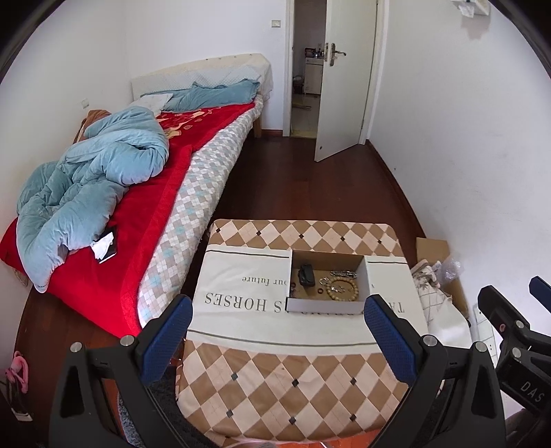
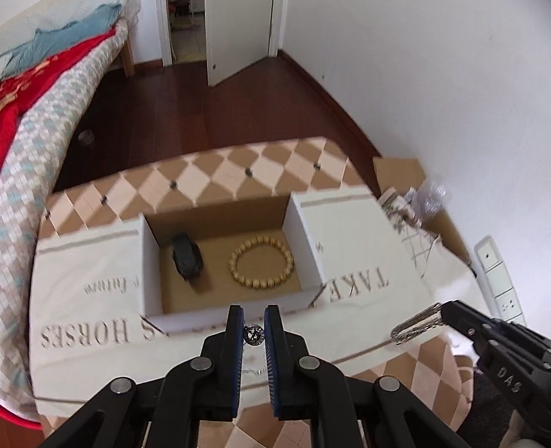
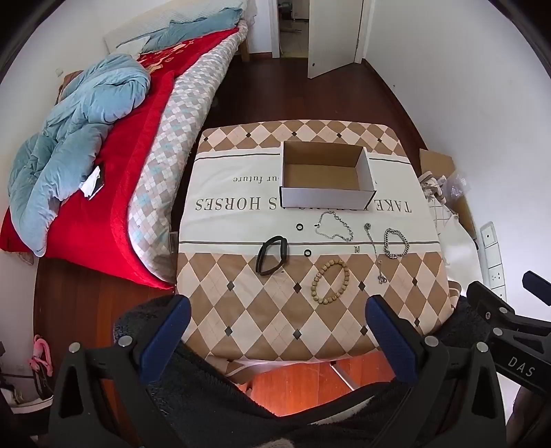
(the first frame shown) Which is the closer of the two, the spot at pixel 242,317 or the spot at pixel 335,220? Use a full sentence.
Between the spot at pixel 242,317 and the spot at pixel 335,220, the one closer to the camera is the spot at pixel 242,317.
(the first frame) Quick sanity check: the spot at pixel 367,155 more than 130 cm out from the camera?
yep
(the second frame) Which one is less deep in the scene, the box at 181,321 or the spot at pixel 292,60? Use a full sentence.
Measured from the camera, the closer of the box at 181,321 and the spot at pixel 292,60 is the box at 181,321.
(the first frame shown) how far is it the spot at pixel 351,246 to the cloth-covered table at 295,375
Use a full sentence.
In the real scene, the spot at pixel 351,246 and the cloth-covered table at 295,375 are separated by 37.5 cm, point to point.
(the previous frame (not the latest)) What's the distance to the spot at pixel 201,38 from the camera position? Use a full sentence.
Relative to the camera, the spot at pixel 201,38 sits at a depth of 215.8 cm.
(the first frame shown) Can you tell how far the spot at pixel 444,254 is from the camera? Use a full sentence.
The depth of the spot at pixel 444,254 is 82.0 cm.
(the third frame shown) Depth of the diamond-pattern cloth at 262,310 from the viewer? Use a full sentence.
Along the camera's viewing axis, the diamond-pattern cloth at 262,310 is 35.4 cm out.
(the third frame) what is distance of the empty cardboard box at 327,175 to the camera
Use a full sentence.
The image puts the empty cardboard box at 327,175 at a depth of 45.5 cm.
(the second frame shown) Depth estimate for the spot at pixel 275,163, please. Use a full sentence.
Seen from the camera, the spot at pixel 275,163 lies at a depth of 43.7 cm.
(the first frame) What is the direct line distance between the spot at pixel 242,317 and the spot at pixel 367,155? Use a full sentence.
From the spot at pixel 242,317 to the spot at pixel 367,155 it is 207.9 cm.
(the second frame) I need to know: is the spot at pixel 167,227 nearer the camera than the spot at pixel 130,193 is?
yep
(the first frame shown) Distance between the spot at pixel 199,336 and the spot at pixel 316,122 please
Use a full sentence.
The vector from the spot at pixel 199,336 to the spot at pixel 316,122 has a length of 286.7 cm.
